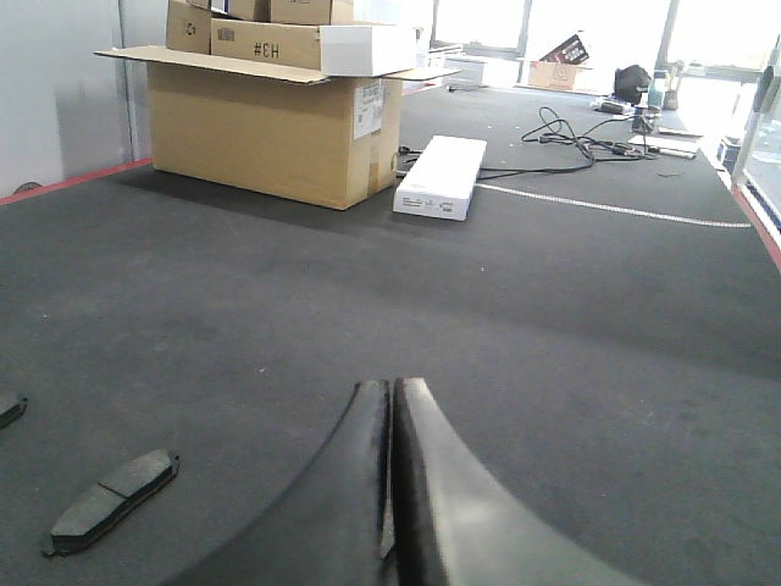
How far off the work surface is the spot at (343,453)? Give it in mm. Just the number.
299
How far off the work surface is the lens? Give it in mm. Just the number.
362
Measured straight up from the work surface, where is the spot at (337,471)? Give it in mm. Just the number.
300
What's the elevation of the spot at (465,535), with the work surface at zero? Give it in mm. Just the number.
305
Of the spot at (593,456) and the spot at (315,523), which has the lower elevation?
spot at (593,456)
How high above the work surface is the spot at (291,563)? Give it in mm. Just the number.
305
